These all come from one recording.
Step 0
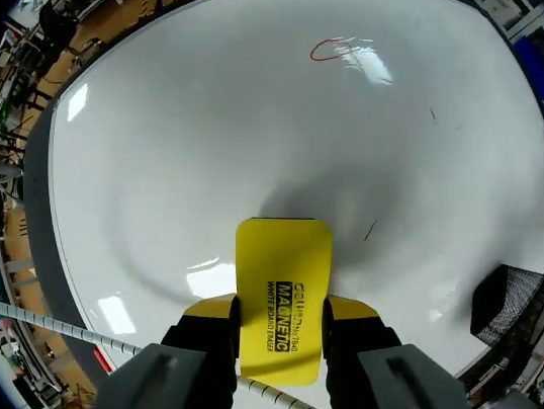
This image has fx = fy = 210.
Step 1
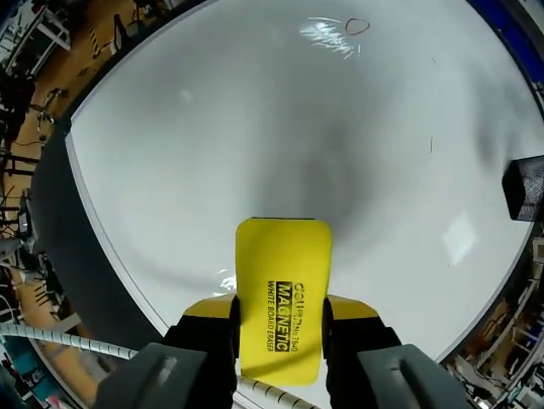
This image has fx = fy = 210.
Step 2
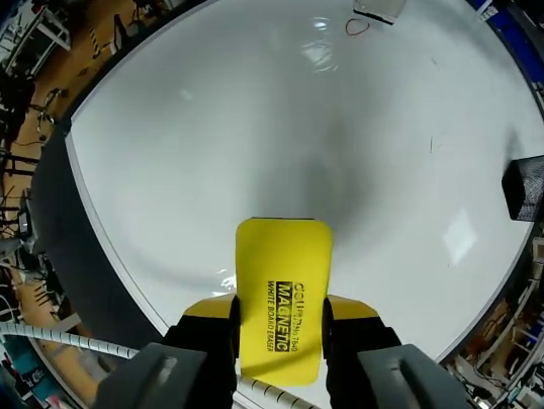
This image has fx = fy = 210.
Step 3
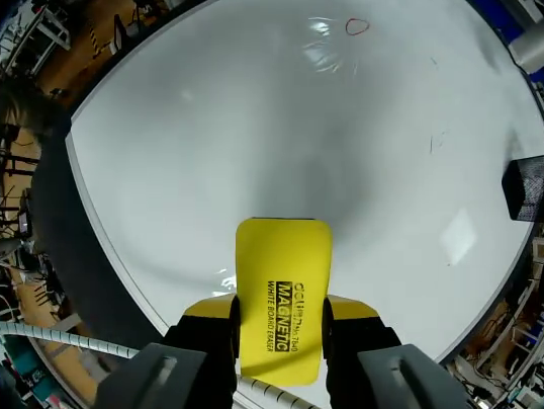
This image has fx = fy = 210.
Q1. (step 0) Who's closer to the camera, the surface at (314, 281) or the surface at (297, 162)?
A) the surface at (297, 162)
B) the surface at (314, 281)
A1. B

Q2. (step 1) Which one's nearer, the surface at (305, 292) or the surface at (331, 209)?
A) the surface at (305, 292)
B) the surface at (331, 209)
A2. A

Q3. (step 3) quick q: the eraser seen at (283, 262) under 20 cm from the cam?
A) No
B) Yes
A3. B

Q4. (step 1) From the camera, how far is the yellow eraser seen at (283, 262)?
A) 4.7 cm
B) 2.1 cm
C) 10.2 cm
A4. C

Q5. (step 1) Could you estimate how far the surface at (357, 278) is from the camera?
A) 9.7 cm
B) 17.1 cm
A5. B

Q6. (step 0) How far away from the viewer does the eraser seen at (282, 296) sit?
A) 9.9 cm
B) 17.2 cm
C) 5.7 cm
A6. A

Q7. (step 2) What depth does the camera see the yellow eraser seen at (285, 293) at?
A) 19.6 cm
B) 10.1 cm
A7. B

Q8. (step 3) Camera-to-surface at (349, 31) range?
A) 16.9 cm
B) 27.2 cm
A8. A

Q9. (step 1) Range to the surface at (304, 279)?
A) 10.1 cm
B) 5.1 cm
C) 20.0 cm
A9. A

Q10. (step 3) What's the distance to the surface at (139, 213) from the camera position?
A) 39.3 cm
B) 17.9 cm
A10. B

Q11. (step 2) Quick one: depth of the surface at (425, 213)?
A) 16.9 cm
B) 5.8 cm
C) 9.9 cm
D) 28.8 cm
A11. A

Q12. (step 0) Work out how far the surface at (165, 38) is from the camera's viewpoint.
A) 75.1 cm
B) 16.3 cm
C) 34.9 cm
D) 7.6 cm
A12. B

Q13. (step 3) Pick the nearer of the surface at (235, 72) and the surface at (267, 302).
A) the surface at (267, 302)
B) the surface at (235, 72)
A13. A

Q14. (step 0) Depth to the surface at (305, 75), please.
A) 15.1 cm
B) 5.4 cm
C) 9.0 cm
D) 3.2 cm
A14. A

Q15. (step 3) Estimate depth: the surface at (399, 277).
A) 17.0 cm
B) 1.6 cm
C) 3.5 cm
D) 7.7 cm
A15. A

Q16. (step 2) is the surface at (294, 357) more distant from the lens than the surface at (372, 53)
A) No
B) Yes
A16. A

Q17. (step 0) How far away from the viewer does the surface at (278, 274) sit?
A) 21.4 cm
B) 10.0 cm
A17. B

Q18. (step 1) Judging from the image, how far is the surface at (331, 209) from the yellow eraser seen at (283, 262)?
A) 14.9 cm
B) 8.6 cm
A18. B

